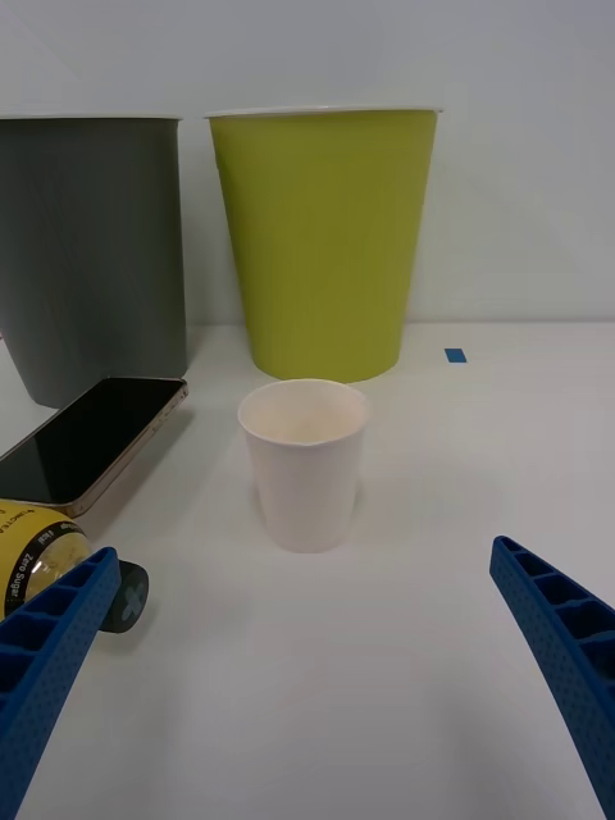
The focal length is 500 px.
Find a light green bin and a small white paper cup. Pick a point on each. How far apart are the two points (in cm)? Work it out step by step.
Light green bin: pixel (324, 237), depth ≈ 40.2 cm
Small white paper cup: pixel (306, 461), depth ≈ 24.5 cm
Difference across the image ≈ 16.4 cm
Depth difference = 40.2 - 24.5 = 15.7 cm
Distance = sqrt(difference across the image^2 + depth difference^2) = sqrt(16.4^2 + 15.7^2) = 22.7 cm
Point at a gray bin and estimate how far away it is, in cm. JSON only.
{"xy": [90, 258], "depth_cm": 38.0}
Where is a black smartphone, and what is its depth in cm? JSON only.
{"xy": [90, 438], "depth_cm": 32.7}
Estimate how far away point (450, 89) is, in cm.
49.7
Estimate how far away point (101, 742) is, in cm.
20.1
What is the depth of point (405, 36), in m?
0.477
